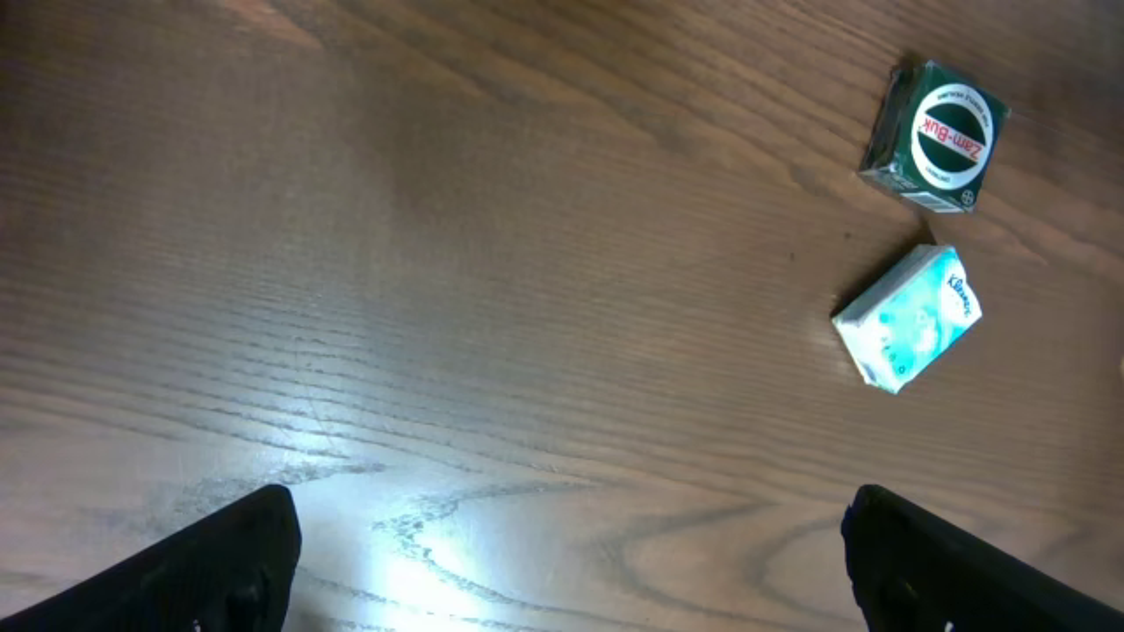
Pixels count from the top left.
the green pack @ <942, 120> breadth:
2.5 inches.
